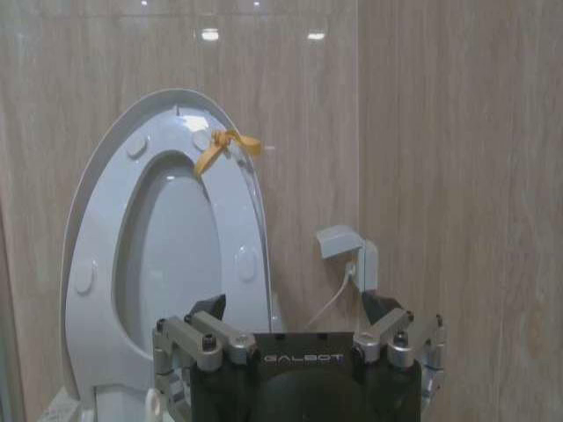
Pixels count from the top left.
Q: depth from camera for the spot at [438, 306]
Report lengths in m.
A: 0.499
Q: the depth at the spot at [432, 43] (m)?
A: 0.513
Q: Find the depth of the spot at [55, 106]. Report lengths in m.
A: 0.853
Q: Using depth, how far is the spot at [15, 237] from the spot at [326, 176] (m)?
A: 0.978
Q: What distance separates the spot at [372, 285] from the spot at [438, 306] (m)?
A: 0.269
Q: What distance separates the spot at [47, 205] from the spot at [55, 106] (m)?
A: 0.227
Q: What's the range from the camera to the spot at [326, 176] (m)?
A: 0.921
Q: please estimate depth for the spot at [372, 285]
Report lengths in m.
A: 0.765
